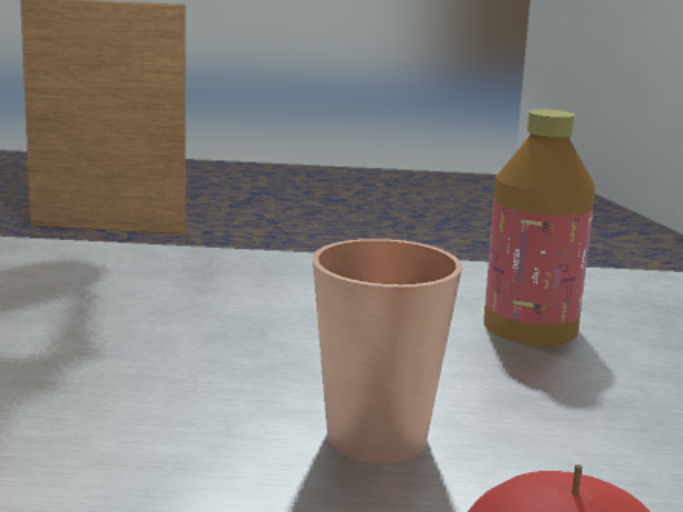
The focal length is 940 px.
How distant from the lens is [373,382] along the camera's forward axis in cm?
46.2

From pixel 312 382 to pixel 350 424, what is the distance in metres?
0.091

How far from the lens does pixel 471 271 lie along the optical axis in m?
0.774

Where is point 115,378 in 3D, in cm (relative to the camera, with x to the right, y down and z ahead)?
(-13.3, 7.2, 55.9)

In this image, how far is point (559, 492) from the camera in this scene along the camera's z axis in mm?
320

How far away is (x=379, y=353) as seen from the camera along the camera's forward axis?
45.5cm

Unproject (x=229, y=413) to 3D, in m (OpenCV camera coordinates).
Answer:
(-0.062, 0.087, 0.524)

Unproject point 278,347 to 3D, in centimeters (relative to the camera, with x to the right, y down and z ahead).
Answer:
(-4.0, 5.9, 61.1)

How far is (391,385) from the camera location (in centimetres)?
46.3

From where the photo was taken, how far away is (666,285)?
0.762 metres

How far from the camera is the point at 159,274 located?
0.734 metres

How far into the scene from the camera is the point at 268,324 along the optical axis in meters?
0.647

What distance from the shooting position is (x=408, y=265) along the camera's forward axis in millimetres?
508
